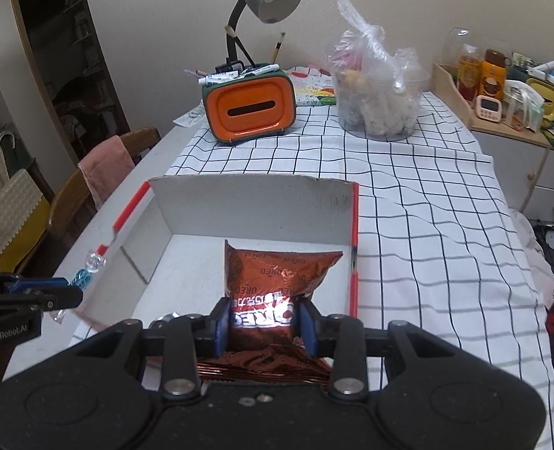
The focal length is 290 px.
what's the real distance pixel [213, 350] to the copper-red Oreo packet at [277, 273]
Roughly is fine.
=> 6 cm
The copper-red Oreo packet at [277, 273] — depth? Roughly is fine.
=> 14 cm
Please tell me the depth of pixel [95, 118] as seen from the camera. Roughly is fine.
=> 267 cm
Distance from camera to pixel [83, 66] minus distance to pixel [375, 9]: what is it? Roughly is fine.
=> 170 cm
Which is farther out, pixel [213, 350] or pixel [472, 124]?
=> pixel [472, 124]
